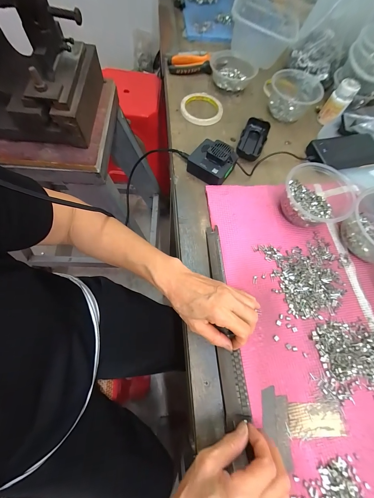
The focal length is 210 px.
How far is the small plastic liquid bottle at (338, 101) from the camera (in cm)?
48.6
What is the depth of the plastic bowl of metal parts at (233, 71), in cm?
52.5
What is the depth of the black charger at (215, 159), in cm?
42.0
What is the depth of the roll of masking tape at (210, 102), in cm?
50.3
